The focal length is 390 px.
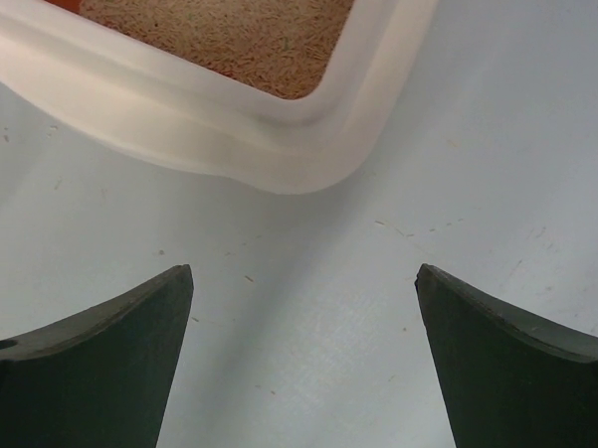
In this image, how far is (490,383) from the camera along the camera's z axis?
3.60 inches

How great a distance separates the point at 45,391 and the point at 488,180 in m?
0.330

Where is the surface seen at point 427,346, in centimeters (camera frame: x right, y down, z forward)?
(11.2, 10.6, 33.7)

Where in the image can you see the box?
[283,137]

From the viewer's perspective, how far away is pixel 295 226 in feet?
1.088

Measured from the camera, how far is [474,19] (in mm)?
316

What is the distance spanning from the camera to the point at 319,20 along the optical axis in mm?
327

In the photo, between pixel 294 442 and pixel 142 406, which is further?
pixel 294 442

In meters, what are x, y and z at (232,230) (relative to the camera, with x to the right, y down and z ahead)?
(-0.057, 0.005, 0.333)

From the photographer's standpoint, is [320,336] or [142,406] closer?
[142,406]

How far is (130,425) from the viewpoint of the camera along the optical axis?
0.100 m

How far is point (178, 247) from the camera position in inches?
13.15

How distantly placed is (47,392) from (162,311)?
0.053 metres

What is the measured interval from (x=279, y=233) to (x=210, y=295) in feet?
0.261

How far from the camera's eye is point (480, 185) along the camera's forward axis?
12.64 inches

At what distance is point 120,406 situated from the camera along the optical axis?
95 mm

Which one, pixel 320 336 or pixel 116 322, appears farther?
pixel 320 336

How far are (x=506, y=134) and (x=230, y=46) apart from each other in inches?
9.53
